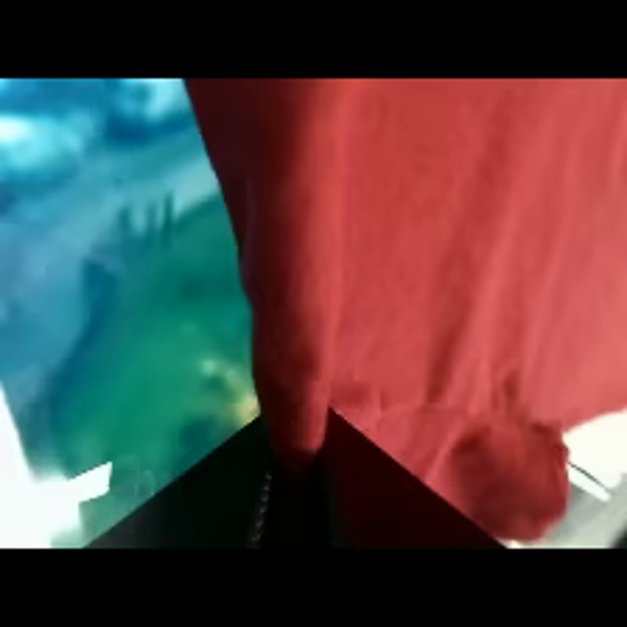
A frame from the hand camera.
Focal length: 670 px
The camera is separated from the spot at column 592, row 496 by 632 mm.
